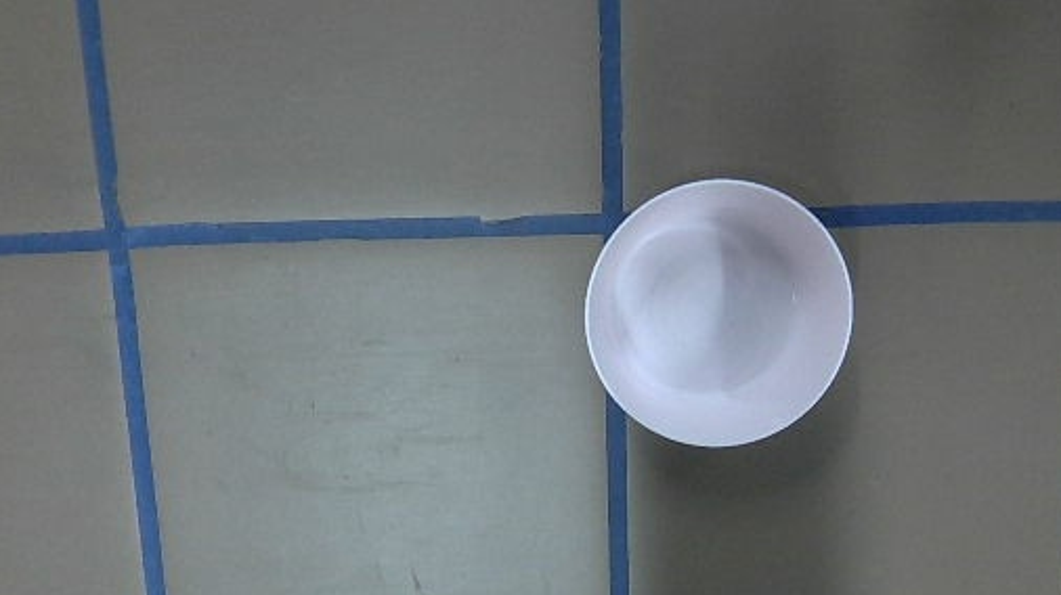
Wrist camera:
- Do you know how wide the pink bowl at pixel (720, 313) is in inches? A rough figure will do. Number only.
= 5
